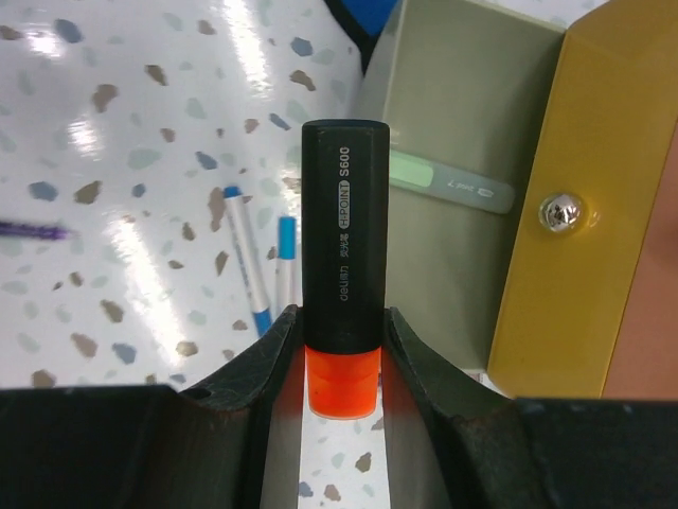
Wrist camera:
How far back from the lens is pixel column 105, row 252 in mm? 283
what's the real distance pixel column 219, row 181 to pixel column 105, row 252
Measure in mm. 91
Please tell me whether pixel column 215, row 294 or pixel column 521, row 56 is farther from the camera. pixel column 215, row 294
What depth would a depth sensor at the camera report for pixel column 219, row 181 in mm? 294
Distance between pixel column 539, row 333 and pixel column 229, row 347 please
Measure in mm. 218
